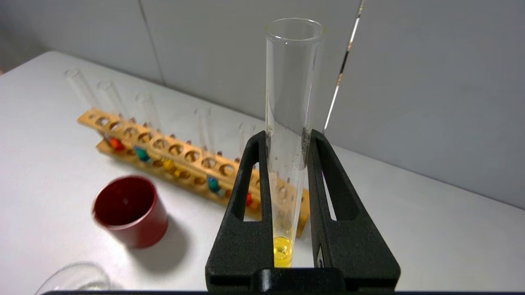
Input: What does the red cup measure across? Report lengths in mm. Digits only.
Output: 107
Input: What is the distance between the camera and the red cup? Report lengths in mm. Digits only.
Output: 410
